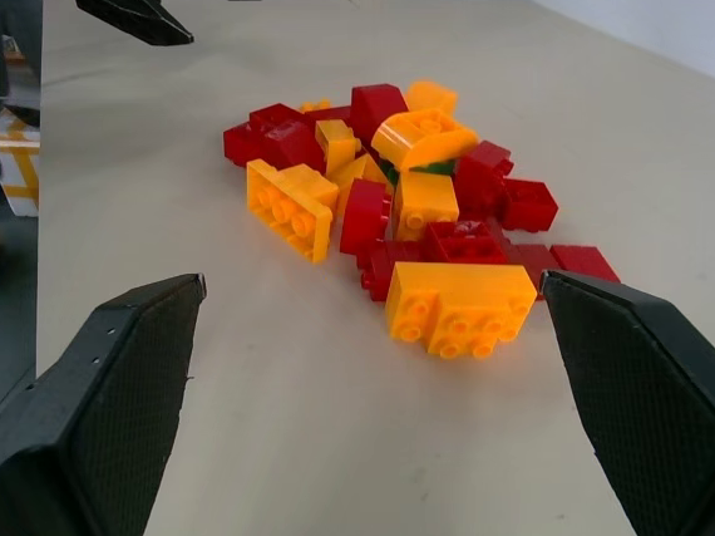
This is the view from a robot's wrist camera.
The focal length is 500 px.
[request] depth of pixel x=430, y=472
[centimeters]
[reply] About 18.0 cm
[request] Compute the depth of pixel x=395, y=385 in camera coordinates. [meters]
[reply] About 0.207 m
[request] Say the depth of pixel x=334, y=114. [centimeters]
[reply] About 33.2 cm
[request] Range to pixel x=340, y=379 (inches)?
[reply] About 8.1 in
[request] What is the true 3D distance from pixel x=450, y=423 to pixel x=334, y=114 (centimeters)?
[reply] About 22.0 cm
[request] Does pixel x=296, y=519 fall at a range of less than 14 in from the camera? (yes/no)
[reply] Yes
